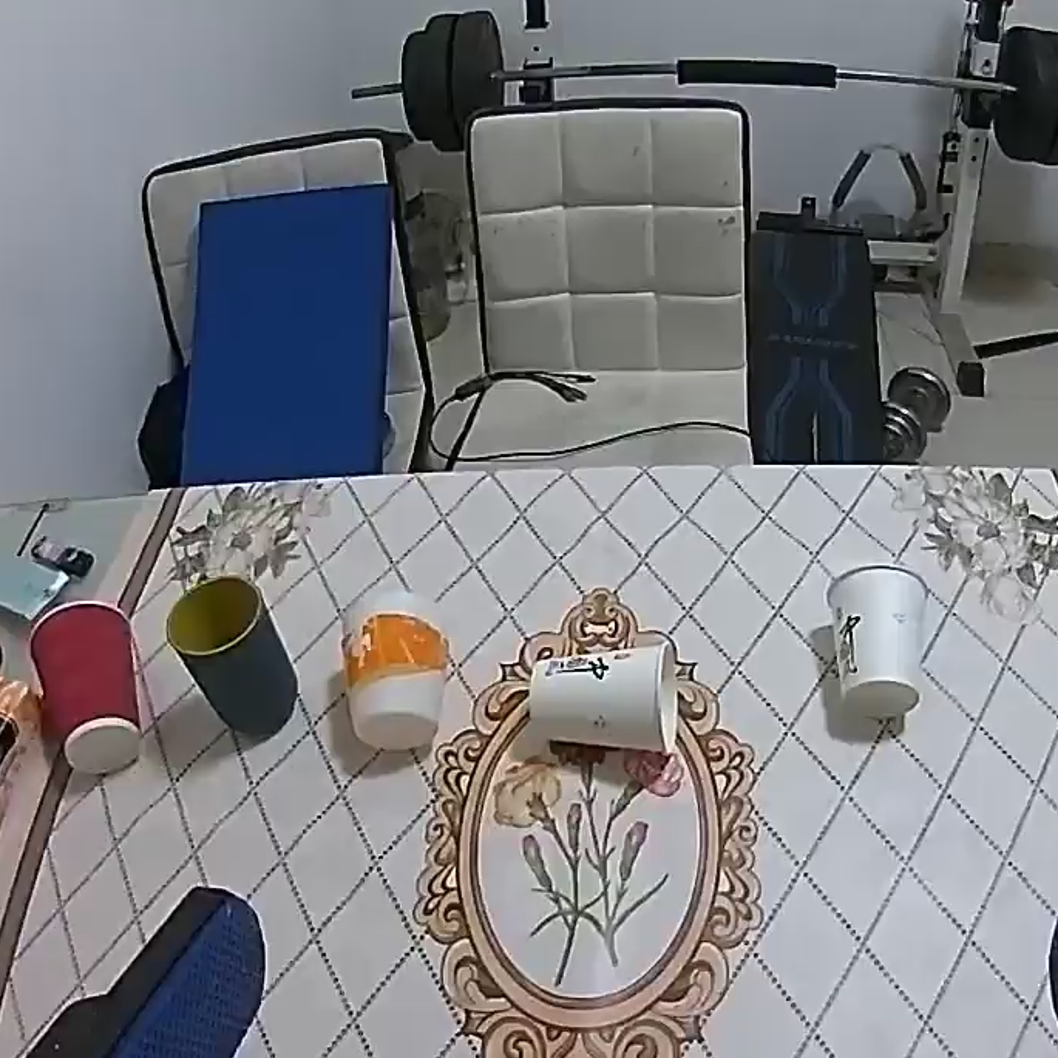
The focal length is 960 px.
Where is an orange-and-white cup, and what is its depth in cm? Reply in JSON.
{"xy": [391, 638], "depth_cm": 62.9}
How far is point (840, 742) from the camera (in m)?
0.654
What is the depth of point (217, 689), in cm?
61.5
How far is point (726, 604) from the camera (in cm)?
74.0
